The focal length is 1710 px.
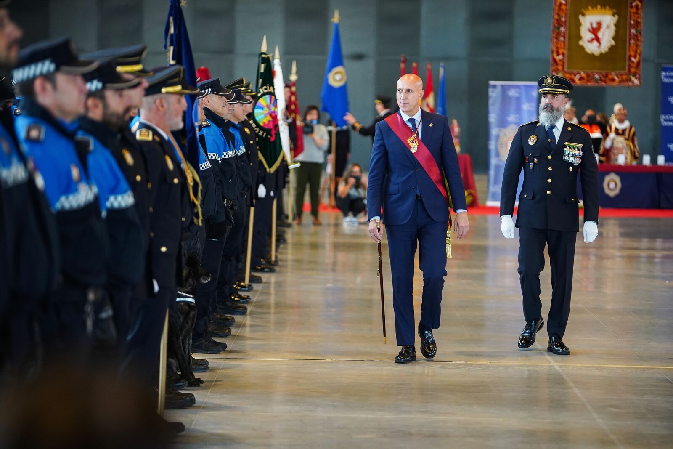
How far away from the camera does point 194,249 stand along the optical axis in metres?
9.55

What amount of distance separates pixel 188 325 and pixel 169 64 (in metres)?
1.90

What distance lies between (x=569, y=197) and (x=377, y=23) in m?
31.6

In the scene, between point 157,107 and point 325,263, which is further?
point 325,263

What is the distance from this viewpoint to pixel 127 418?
6785mm

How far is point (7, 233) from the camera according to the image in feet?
16.2

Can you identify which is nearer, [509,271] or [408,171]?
[408,171]

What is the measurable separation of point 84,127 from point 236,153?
6.70m

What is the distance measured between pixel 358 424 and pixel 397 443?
1.89ft

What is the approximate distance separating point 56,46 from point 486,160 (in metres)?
38.2

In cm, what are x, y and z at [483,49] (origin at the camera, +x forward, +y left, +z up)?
(4244, -364, 435)

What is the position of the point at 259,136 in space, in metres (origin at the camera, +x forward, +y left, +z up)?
(18.31, 0.82, 0.94)

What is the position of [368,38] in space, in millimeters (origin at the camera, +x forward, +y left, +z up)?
(42500, -790, 4612)

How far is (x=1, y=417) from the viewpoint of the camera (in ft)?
18.3

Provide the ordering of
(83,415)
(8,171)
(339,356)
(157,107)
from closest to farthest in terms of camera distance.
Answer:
(8,171), (83,415), (157,107), (339,356)

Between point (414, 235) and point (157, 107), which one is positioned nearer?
point (157, 107)

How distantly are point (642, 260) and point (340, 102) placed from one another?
34.9 feet

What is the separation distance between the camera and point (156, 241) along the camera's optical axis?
736 centimetres

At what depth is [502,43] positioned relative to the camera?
42437 mm

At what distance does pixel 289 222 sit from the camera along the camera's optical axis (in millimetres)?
26453

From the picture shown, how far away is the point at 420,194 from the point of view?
10.5m

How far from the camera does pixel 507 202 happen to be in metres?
11.5

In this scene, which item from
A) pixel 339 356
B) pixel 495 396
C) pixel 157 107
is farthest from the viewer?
pixel 339 356
